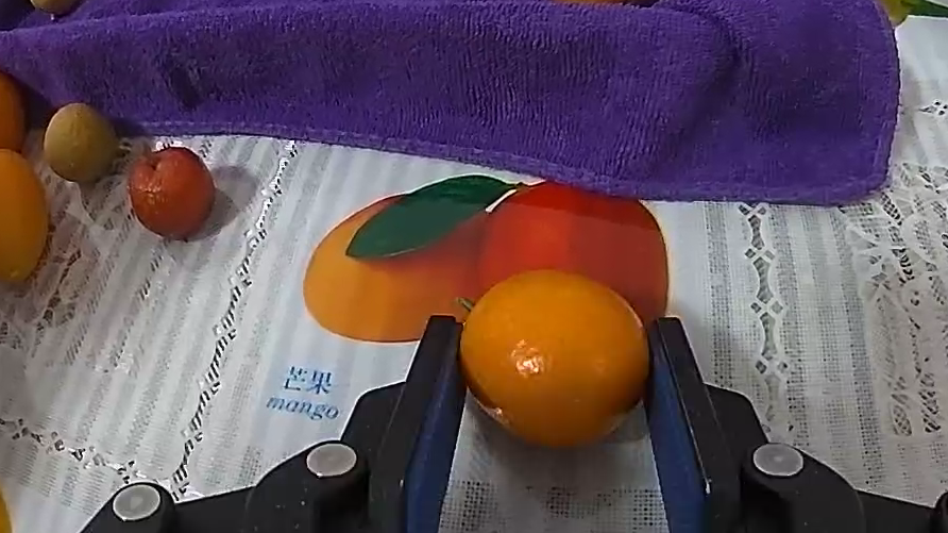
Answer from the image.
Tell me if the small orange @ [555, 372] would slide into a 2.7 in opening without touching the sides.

yes

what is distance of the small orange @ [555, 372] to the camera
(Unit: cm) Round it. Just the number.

10

